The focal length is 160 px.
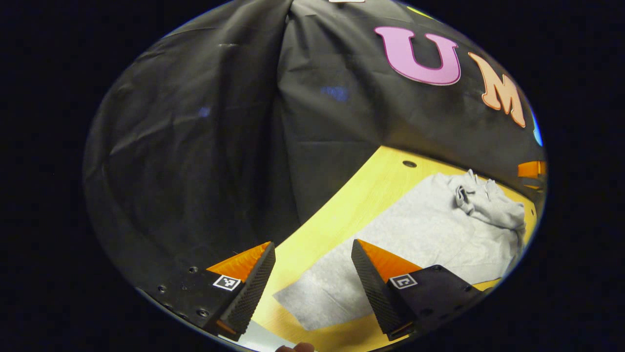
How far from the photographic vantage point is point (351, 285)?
0.150 metres

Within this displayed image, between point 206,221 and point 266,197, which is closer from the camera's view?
point 206,221

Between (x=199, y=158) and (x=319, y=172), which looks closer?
(x=199, y=158)

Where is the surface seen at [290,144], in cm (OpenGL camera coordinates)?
(-9.4, 16.7, -65.5)

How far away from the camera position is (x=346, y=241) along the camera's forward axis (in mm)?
217

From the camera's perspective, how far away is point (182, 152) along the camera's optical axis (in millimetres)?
268

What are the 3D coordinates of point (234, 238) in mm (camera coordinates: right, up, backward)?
(-284, -247, -481)

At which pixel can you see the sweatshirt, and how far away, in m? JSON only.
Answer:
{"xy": [429, 230], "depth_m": 0.213}

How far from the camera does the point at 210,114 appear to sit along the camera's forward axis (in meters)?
0.300

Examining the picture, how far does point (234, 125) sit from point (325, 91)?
0.369 m

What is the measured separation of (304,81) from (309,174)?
464 millimetres

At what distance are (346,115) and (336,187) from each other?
1.238 ft

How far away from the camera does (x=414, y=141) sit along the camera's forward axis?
505 mm

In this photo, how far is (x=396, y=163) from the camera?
0.477 m

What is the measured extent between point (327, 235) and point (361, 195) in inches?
5.69

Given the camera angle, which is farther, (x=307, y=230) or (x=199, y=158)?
(x=199, y=158)

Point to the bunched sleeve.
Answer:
(468,193)

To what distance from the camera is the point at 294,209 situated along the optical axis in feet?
2.819

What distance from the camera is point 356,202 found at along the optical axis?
1.044 ft
